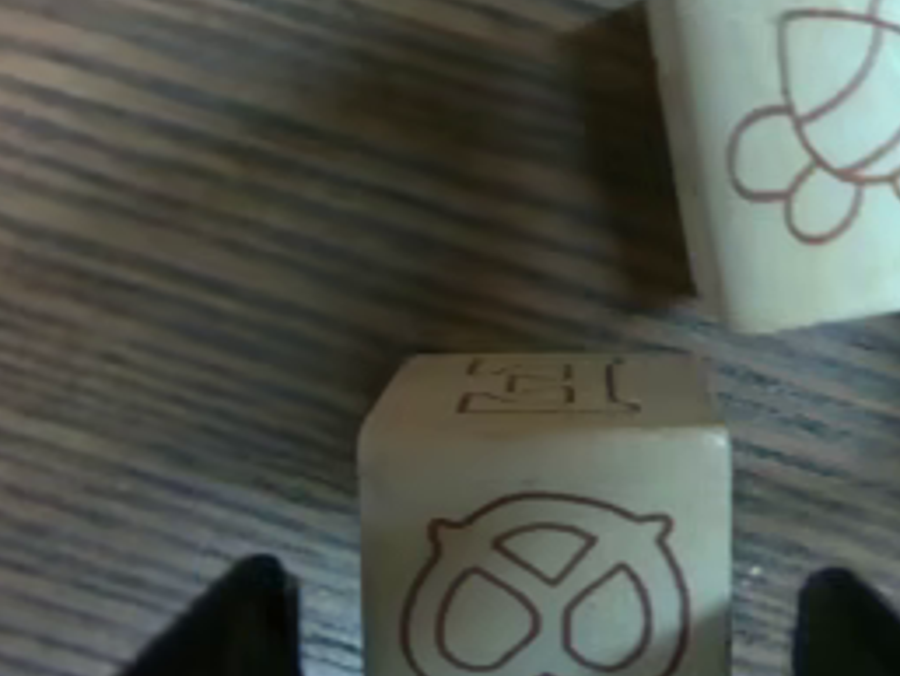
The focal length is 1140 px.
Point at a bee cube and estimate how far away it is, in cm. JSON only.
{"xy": [870, 117], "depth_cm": 8.7}
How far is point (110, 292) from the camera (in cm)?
12.0
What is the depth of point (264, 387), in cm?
12.0
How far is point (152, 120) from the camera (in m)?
0.118
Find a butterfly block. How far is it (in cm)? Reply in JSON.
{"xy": [541, 457], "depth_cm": 8.6}
